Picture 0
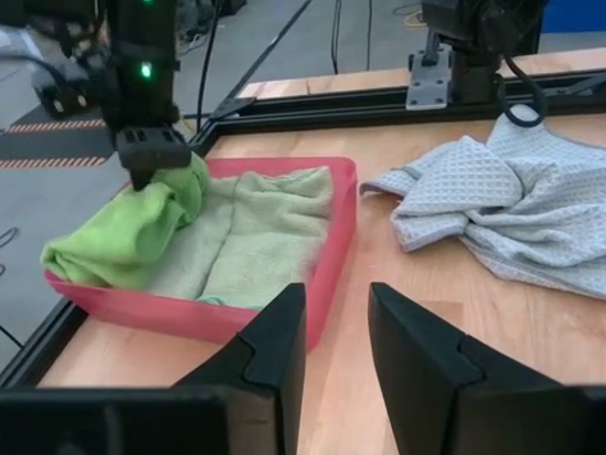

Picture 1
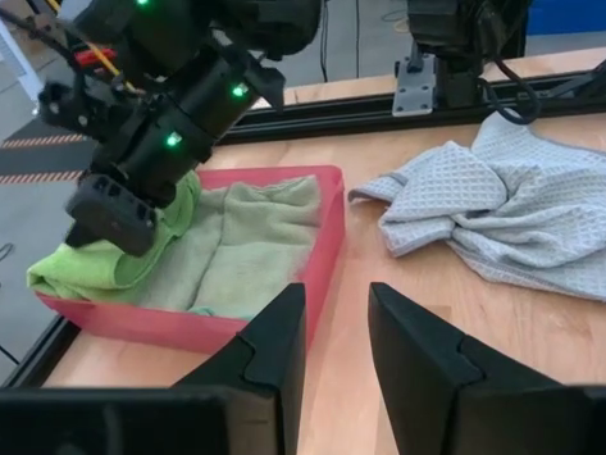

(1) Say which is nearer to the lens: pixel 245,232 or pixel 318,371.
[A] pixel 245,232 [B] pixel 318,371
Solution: [B]
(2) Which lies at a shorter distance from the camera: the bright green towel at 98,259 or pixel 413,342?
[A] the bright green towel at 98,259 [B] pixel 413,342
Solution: [B]
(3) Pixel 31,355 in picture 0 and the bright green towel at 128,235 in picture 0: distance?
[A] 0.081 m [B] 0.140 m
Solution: [B]
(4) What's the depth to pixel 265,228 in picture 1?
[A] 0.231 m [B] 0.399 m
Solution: [B]
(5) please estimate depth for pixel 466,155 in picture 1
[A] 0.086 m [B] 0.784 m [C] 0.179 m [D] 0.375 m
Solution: [D]
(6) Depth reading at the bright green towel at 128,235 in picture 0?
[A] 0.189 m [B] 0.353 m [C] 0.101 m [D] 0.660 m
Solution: [B]
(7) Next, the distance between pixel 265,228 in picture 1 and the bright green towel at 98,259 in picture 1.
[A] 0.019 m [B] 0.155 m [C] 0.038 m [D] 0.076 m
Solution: [B]
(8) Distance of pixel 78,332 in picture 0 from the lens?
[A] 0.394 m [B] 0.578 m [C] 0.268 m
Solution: [A]
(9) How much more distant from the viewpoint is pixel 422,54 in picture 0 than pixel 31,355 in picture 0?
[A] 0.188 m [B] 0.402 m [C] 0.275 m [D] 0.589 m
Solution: [C]
